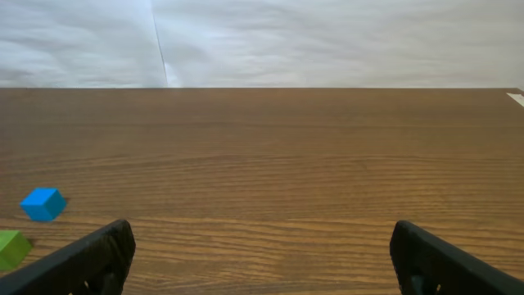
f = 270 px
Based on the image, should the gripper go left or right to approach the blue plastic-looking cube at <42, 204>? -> Left.
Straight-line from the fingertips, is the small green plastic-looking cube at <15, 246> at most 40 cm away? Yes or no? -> Yes.
